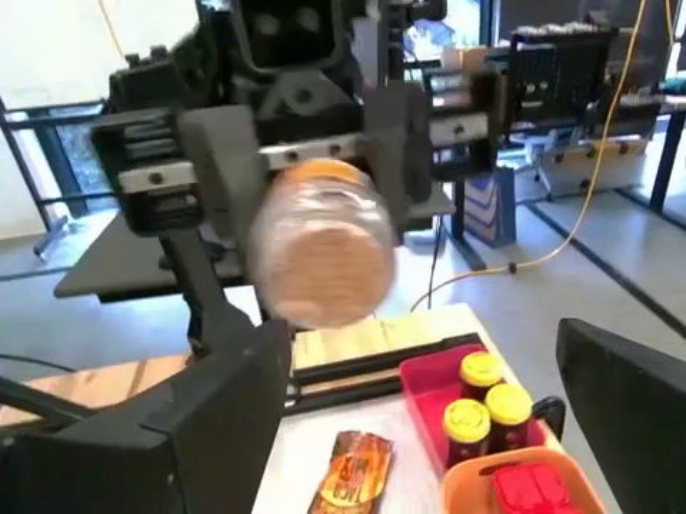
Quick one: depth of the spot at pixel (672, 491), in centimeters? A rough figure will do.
Maybe 7 centimeters.
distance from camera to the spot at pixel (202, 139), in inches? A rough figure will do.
I'd say 8 inches.
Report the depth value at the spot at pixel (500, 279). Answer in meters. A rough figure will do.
I'd estimate 2.48 meters.
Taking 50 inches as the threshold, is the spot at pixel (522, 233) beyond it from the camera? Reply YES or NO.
YES
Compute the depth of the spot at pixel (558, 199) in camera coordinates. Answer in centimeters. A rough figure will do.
Depth: 332 centimeters.
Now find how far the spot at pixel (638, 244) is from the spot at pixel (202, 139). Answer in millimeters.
The distance is about 3054 millimeters.
